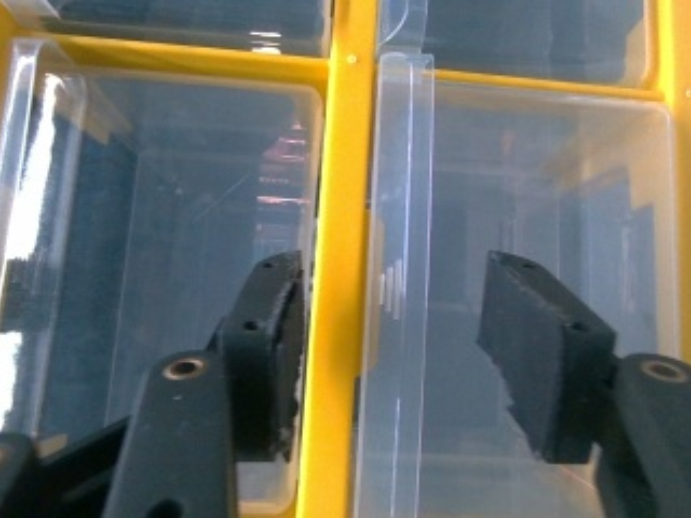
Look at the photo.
- What's the distance to the cabinet at pixel (346, 216) from the camera position?
- ~0.121m
- what is distance of point (357, 450) to the camera
- ~0.113m
- How distant is point (167, 318) from the cabinet at pixel (346, 216)?
- ~0.107m
- Determine the additional camera distance of point (167, 318) over point (249, 396).
- ~0.119m
- how far point (249, 396) from point (599, 428)
- ~0.057m
